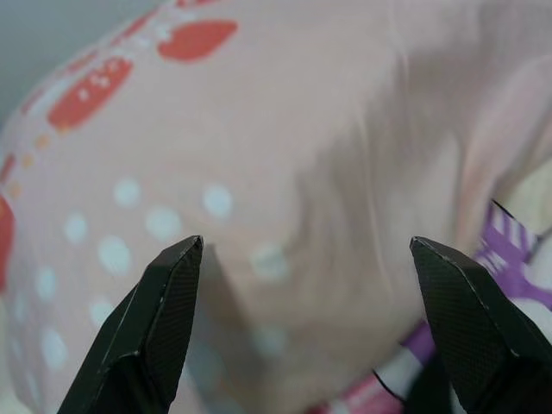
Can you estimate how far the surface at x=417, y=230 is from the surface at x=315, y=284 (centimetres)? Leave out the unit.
5.6

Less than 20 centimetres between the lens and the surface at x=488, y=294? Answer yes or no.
Yes

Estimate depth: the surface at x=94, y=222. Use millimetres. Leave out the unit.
136

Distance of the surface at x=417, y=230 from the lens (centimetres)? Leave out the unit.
15.1

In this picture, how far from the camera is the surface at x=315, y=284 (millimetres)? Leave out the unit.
127

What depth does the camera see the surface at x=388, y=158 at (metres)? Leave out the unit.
0.150

